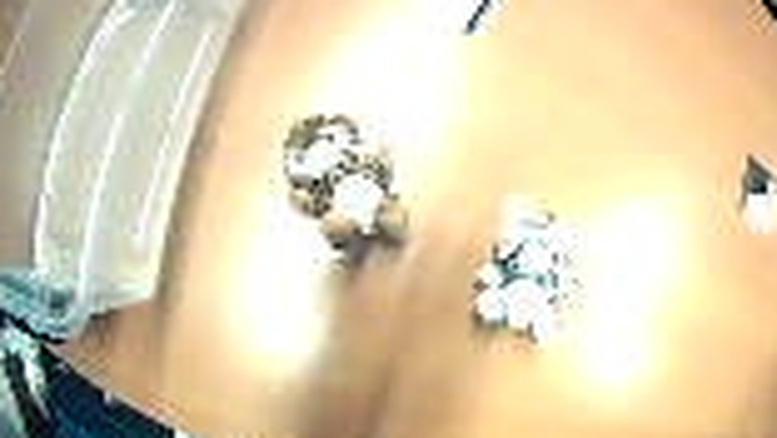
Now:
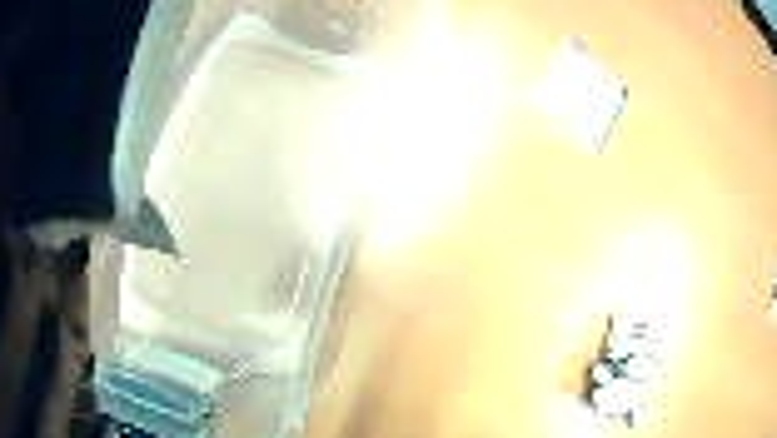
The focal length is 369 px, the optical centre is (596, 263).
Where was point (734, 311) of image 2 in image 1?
[693, 217]
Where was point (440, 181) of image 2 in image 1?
[285, 78]
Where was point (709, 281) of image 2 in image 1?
[646, 173]
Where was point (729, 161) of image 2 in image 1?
[658, 43]
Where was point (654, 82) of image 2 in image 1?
out of view
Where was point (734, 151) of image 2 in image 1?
[664, 34]
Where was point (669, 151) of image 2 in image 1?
[571, 29]
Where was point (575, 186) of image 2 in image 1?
[443, 66]
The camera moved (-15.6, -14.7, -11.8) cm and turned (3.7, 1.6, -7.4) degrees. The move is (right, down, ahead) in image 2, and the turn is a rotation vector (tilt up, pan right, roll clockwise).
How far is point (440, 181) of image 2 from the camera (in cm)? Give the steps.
Same point in image 1: (285, 78)
Lens distortion: too large to triangulate
Depth by eye ≈ 45.9 cm
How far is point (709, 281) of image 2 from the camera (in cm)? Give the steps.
Same point in image 1: (646, 173)
Lens distortion: small
Corrected for the turn = (646, 173) rotated by (-3.7, -1.6, 7.4) degrees = (644, 204)
Parallax in y = 204 − 281 = -77 px
Pixels from centre = 204 − 263 = -59 px
Depth = (focal length × move down − pixels from centre × move ahead) / parallax = (369 × (-14.7) − (-59) × (-11.8)) / (-77) = (-5424.3 − 696.2) / (-77) = -6120.5 / (-77) = 79.5 cm
